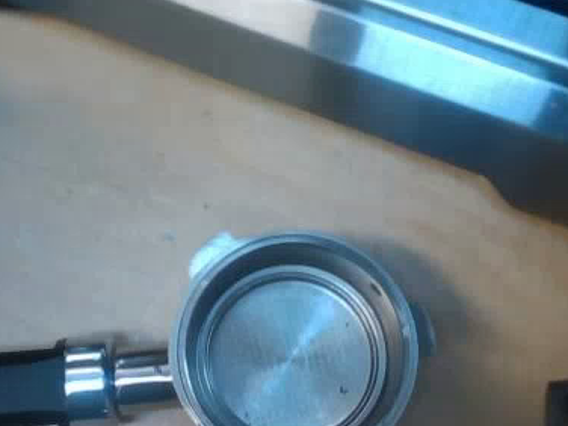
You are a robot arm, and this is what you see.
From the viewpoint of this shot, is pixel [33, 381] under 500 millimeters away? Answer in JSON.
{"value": true}

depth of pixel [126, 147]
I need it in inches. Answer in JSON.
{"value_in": 10.9}

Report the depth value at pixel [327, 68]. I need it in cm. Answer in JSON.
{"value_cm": 22.8}

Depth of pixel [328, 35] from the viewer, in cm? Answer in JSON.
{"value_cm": 22.4}

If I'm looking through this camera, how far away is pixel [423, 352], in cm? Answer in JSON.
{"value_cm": 25.0}

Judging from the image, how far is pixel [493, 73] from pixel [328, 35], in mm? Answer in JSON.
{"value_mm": 39}

